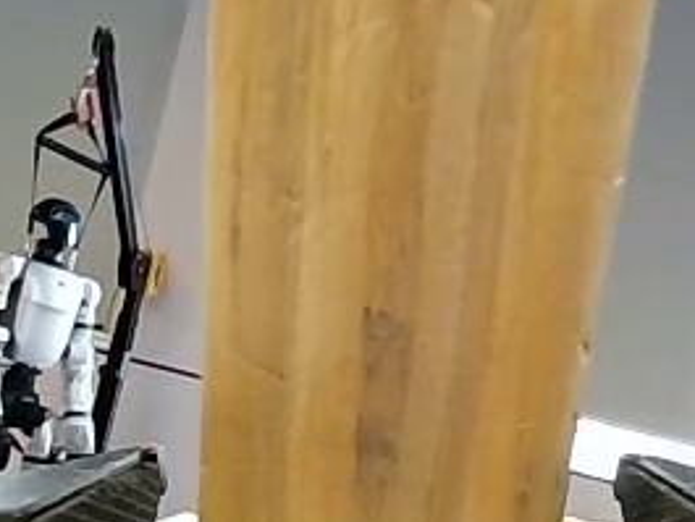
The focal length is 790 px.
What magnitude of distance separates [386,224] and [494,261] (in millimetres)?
11

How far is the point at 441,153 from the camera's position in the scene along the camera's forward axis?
0.080 metres

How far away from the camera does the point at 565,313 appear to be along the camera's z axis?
3.18 inches

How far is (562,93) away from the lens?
80 millimetres

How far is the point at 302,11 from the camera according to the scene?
0.082 metres

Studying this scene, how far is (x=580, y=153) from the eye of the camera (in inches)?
3.14

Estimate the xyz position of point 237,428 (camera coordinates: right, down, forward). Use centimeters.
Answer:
(-1.2, 1.8, 8.5)

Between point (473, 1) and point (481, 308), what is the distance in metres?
0.029

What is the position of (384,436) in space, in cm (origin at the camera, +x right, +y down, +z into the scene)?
(0.4, 1.8, 8.0)

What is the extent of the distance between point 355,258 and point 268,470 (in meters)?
0.024

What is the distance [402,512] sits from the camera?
81 millimetres

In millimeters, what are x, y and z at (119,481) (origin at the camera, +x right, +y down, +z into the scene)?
(-26, 25, 91)

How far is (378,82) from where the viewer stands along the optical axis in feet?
0.266

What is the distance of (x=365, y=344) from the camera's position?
0.082 m

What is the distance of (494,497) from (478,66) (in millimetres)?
43

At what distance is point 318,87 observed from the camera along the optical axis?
3.23 inches

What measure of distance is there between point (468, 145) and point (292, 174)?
0.058 ft

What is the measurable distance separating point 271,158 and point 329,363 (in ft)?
0.070
